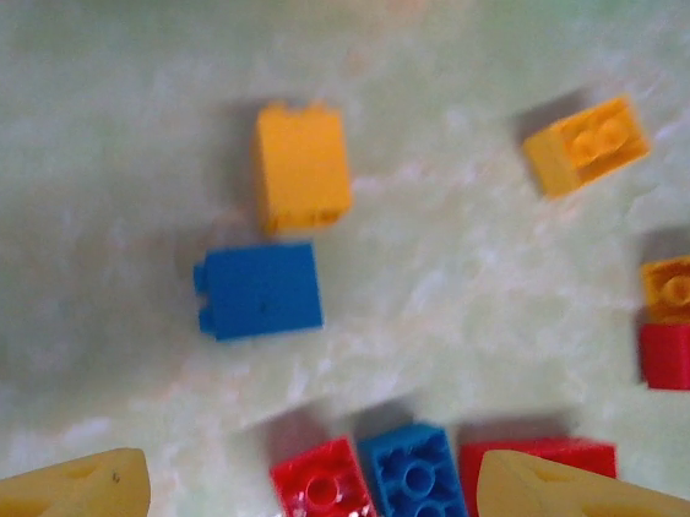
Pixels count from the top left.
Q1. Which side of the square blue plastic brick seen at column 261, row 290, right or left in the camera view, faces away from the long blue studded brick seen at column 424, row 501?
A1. left

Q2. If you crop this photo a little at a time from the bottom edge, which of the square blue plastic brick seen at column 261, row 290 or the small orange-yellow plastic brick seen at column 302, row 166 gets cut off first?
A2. the square blue plastic brick

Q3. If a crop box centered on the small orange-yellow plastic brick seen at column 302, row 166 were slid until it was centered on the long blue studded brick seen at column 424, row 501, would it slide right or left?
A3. right

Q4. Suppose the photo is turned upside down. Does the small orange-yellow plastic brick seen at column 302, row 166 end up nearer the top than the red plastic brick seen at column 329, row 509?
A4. no

